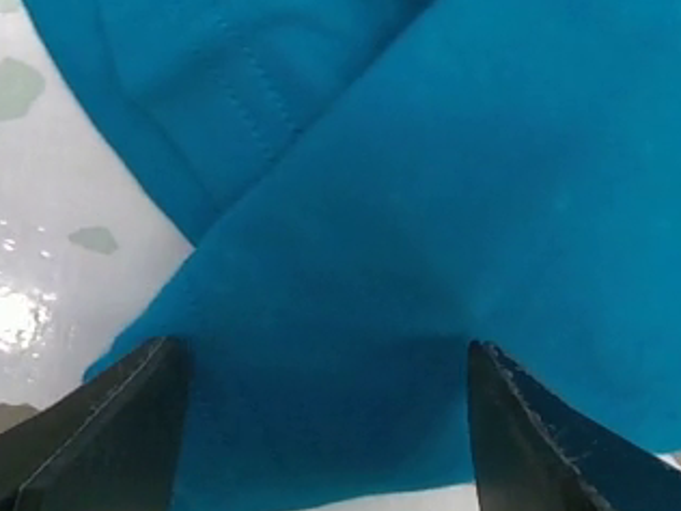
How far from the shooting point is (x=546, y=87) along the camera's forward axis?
0.480 feet

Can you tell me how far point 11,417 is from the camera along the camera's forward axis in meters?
0.165

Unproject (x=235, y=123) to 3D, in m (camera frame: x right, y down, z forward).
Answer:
(-0.019, -0.025, 0.157)

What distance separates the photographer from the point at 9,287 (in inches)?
6.30

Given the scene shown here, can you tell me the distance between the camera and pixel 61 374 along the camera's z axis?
165 millimetres

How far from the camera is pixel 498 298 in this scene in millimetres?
157

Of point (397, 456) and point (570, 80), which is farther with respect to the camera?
point (397, 456)

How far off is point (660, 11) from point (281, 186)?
74mm

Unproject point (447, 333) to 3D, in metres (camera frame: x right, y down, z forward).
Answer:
(0.020, 0.015, 0.159)

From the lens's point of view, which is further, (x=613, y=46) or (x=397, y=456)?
(x=397, y=456)

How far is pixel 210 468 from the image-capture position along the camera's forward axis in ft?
0.543

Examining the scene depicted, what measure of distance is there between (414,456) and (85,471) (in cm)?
8.6

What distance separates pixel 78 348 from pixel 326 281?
0.051 meters

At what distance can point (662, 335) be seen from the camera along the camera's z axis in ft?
0.528

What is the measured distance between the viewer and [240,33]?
0.504 ft

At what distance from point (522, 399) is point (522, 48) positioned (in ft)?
0.212

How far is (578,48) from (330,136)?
46mm

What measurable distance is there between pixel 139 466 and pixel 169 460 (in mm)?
19

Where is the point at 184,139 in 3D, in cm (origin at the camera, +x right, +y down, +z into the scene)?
(-2.9, -2.2, 15.8)

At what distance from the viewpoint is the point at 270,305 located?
156mm
